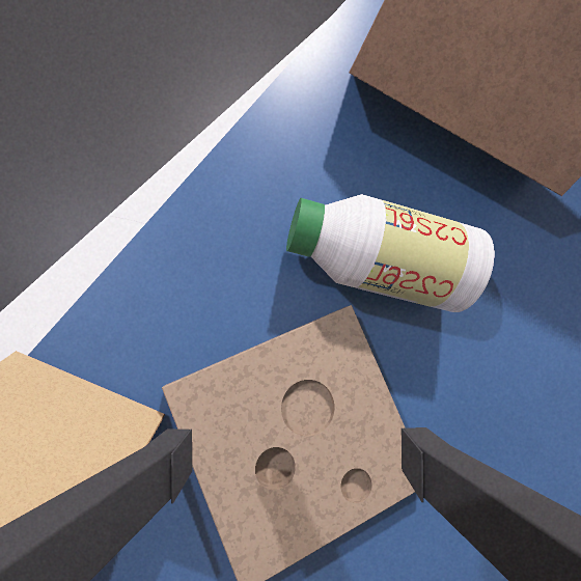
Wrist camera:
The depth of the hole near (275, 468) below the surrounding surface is 0.009 metres.
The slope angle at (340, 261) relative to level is 60°.
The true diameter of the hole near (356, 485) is 0.018 metres.
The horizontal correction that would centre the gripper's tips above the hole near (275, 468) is 0.025 metres.
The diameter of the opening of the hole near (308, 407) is 0.030 metres.
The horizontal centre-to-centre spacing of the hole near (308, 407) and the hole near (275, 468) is 0.035 metres.
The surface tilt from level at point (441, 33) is 45°.
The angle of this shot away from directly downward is 14°.
